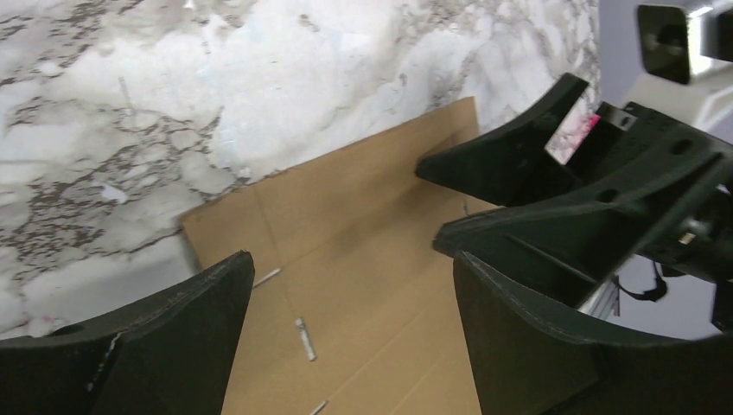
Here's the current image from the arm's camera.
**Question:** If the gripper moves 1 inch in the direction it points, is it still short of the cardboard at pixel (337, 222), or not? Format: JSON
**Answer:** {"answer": true}

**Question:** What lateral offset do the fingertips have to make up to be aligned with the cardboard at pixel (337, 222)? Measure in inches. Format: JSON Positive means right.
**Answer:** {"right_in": -0.5}

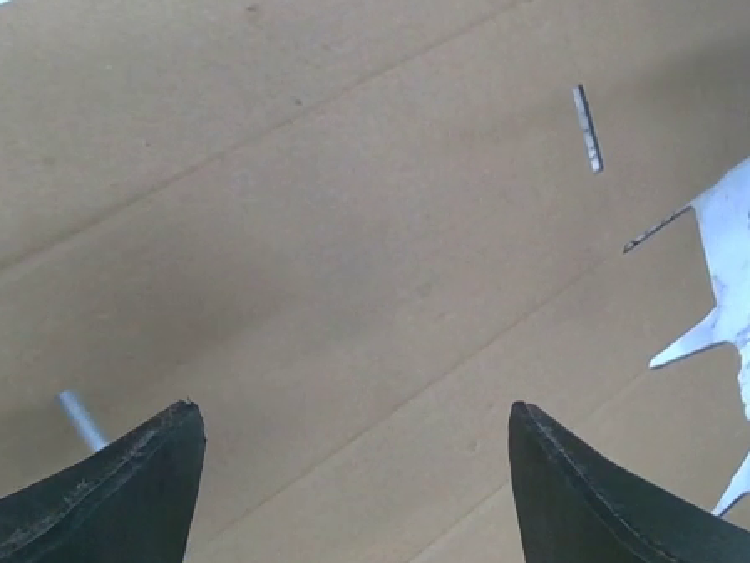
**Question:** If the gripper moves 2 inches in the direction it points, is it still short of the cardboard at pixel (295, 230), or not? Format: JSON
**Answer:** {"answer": true}

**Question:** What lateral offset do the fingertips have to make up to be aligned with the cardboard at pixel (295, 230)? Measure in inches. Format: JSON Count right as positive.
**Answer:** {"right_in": -0.7}

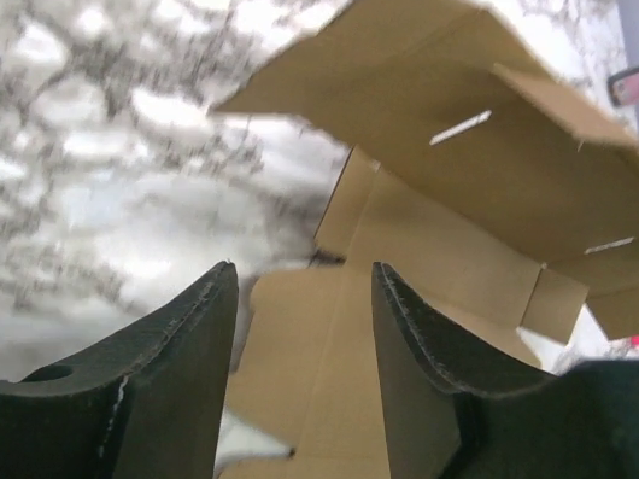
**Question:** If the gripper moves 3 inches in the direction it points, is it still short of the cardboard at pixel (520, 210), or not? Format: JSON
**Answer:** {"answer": true}

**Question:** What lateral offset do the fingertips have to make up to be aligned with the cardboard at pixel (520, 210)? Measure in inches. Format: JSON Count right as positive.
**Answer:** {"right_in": 4.4}

